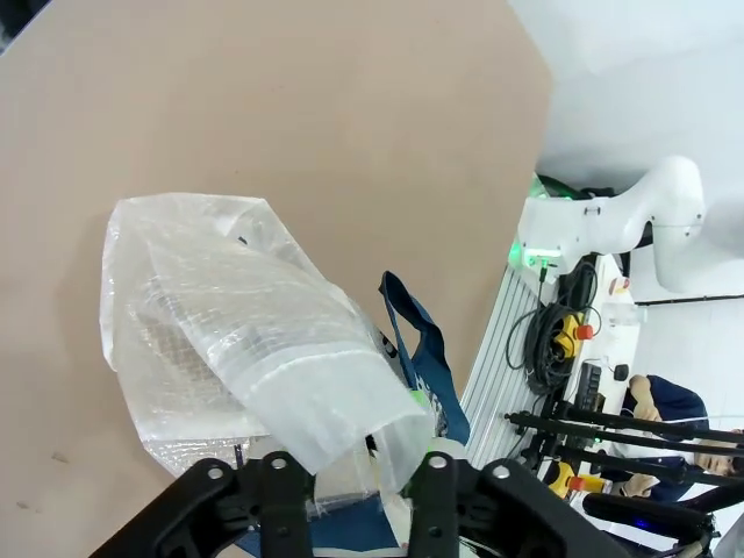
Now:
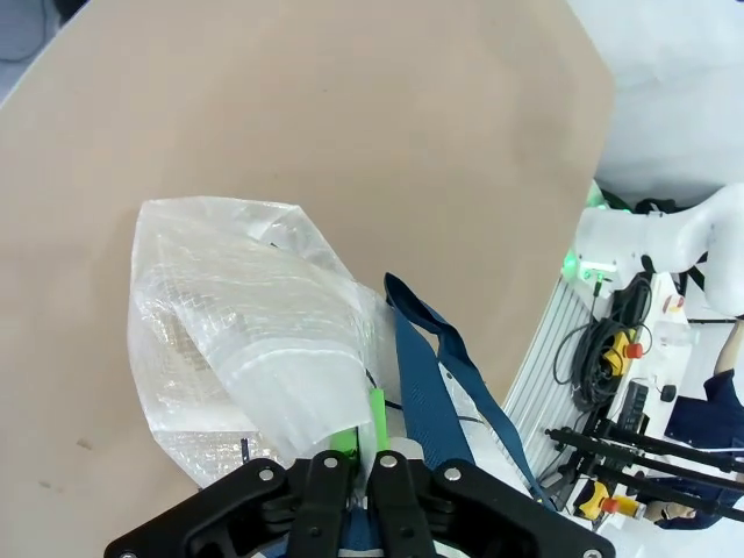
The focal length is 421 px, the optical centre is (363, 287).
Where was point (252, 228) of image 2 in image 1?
[220, 223]
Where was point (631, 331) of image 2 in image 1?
[580, 314]
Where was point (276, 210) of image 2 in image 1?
[242, 204]
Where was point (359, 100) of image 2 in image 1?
[313, 99]
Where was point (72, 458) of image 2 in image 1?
[49, 474]
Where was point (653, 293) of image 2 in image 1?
[599, 276]
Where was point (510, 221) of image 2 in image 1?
[459, 211]
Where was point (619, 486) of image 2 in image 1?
[582, 464]
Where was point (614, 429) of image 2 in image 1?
[572, 410]
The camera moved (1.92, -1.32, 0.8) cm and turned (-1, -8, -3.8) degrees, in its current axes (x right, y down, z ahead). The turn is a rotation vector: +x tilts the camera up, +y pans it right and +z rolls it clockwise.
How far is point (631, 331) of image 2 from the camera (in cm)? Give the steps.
Same point in image 1: (580, 314)
Lens distortion: too large to triangulate
Depth by eye ≈ 78.7 cm
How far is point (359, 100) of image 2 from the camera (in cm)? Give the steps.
Same point in image 1: (313, 99)
Lens distortion: too large to triangulate
Depth by eye ≈ 35.0 cm
